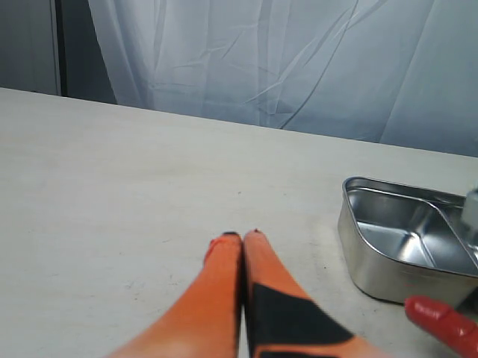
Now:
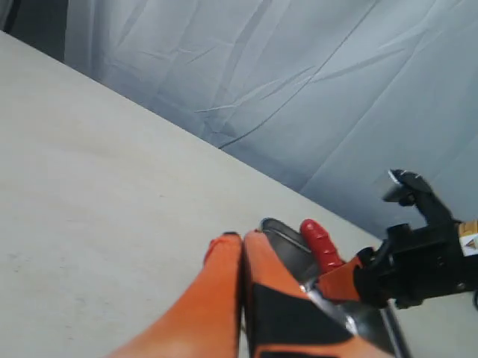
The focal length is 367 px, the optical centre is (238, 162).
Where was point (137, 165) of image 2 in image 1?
[208, 171]
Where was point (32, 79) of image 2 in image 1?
[95, 129]
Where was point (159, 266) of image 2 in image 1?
hidden
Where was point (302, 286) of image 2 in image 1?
[412, 234]
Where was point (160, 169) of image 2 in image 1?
[230, 168]
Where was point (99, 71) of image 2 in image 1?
[148, 100]
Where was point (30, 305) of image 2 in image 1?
hidden
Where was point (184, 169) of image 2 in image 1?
[253, 160]
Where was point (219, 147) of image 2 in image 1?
[281, 127]
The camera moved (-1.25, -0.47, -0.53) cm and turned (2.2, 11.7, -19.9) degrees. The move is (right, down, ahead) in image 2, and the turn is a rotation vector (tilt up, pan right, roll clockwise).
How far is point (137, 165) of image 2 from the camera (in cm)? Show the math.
In image 1: (208, 171)
Lens distortion: small
Without the rotation = (208, 171) rotated by (-2.2, -11.7, 19.9) degrees = (128, 161)
Shift in x = 128 - 137 = -9 px, too small to triangulate
Depth by eye ≈ 51.5 cm
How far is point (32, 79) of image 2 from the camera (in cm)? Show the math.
In image 1: (95, 129)
Lens distortion: small
Without the rotation = (95, 129) rotated by (-2.2, -11.7, 19.9) degrees = (23, 75)
Shift in x = 23 - 32 = -9 px, too small to triangulate
Depth by eye ≈ 54.4 cm
